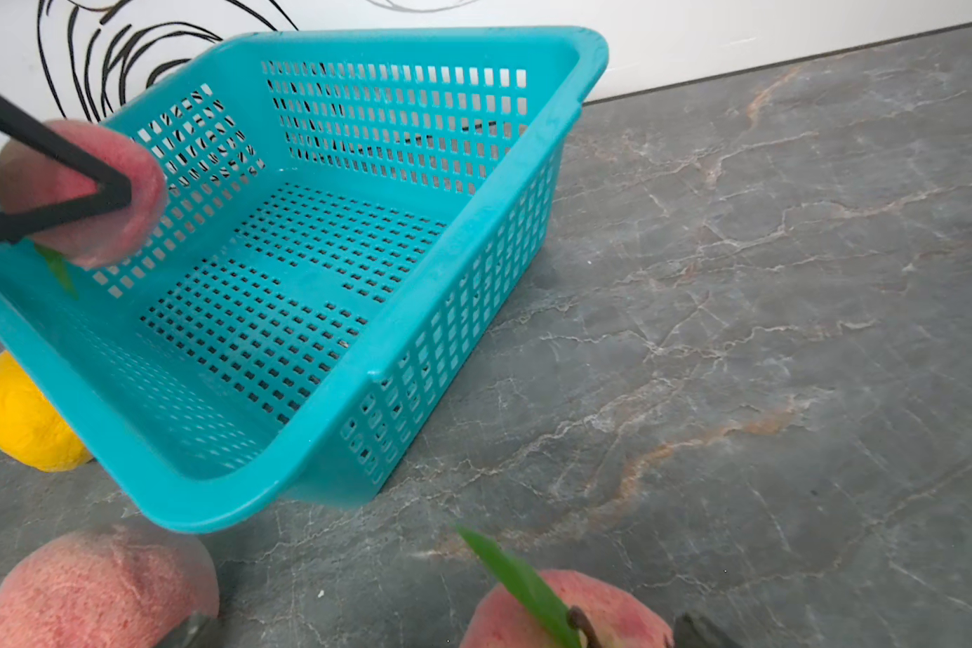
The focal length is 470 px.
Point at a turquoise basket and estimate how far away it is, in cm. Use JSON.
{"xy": [247, 365], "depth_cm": 30.5}
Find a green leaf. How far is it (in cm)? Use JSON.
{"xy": [514, 573], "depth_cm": 12.3}
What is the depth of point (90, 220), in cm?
25.1
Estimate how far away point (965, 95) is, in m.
0.28
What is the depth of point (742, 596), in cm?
16.9
